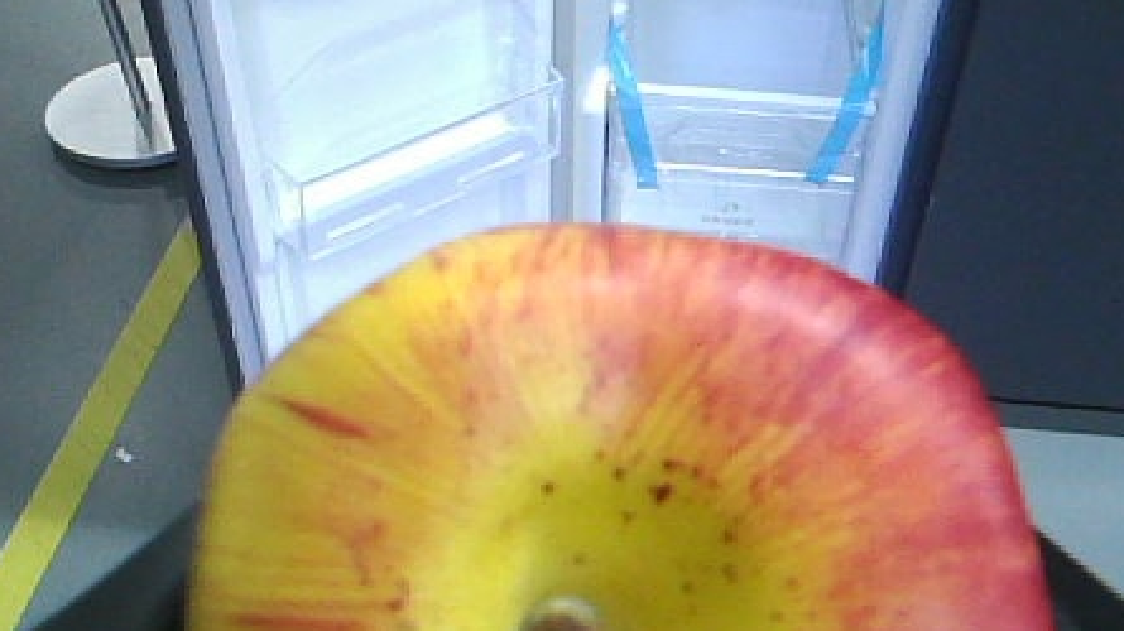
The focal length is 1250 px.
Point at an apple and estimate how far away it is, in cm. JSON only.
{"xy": [620, 574], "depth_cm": 8.9}
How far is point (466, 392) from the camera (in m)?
0.090
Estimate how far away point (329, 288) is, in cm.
118.0
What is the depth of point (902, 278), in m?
1.405
